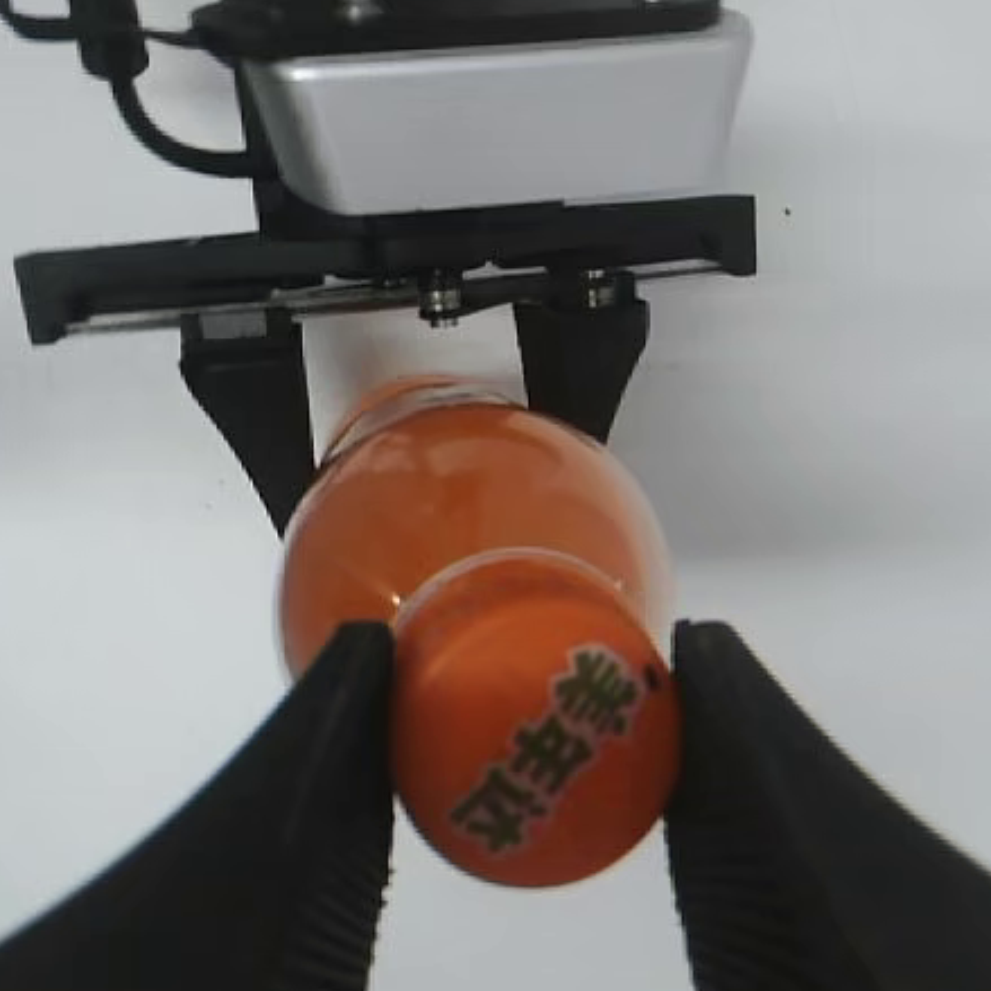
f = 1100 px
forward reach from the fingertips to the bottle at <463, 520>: 0.025 m
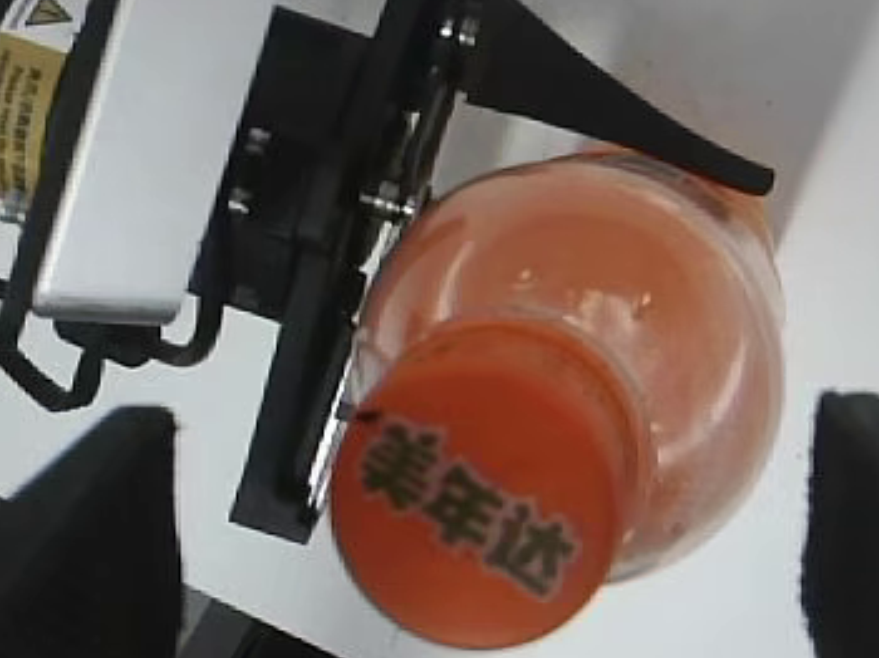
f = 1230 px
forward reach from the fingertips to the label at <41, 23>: 0.147 m
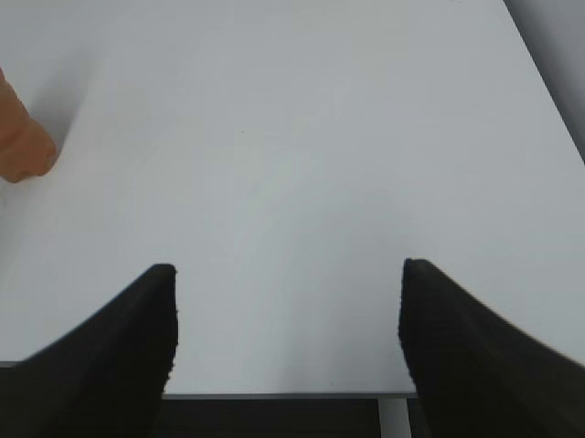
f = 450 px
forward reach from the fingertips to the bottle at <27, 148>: 0.291 m
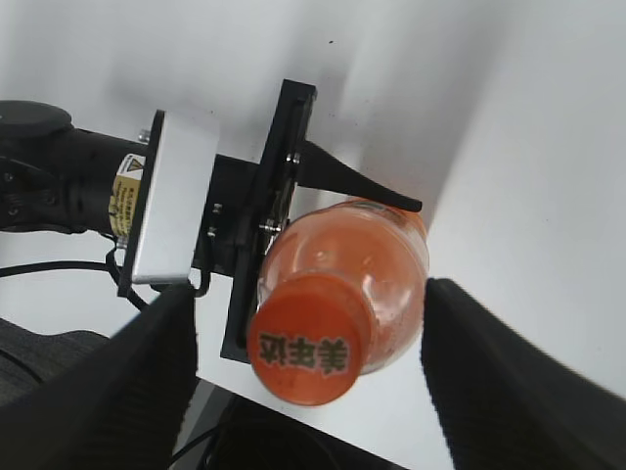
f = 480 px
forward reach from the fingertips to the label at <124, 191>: 0.136 m
